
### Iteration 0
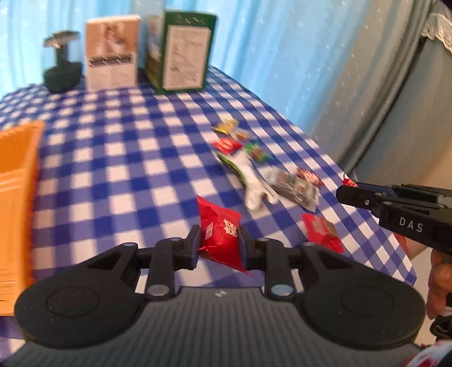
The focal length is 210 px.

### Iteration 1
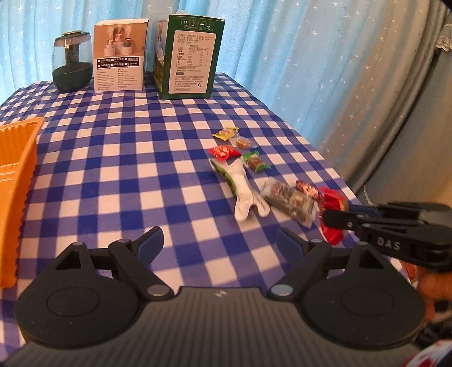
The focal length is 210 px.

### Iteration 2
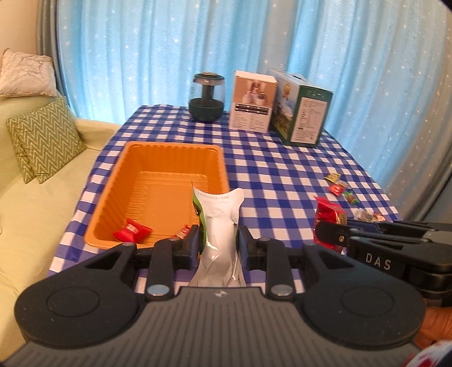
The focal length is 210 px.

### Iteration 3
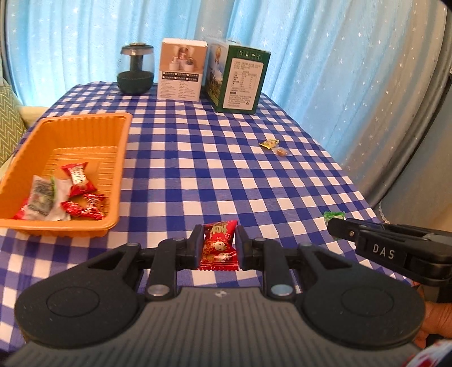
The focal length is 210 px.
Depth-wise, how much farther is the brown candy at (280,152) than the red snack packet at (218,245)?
My estimate is 35.1 cm.
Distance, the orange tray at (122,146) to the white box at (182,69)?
Just about 37.7 cm.
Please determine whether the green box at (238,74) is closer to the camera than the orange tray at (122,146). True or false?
False
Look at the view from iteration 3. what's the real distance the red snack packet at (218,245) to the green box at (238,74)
~51.4 cm
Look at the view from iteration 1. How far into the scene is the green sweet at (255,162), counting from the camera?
About 33.5 cm from the camera.
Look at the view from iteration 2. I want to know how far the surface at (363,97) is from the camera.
77.2 cm or so.
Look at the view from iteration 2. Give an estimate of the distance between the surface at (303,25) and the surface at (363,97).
It comes to 42.8 cm.
